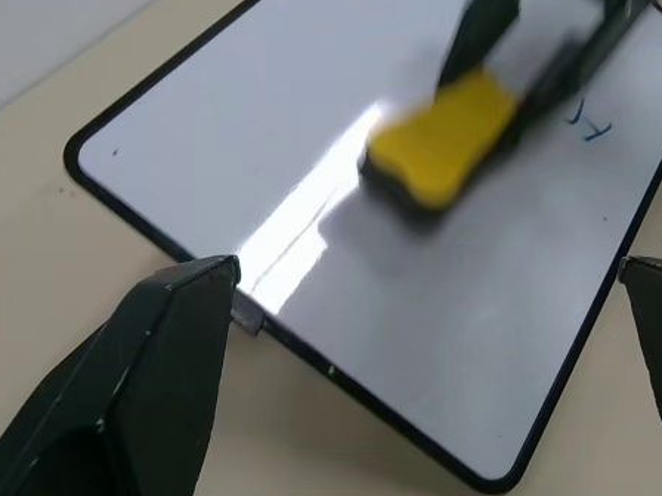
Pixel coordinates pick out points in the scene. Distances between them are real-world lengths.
The vector from point (250, 28) to point (455, 170) has a length of 10.6 cm.
Seen from the camera, point (495, 455) lies at a depth of 20.2 cm.
From the lens, point (250, 28) is about 23.3 cm away.
As for point (284, 14) and point (516, 467), the farther away is point (284, 14).
Point (473, 306) and point (495, 455) are 5.4 cm apart.
Point (473, 306) appears at a camera distance of 22.0 cm.
Straight-line distance, point (284, 14) to point (516, 467): 19.7 cm.
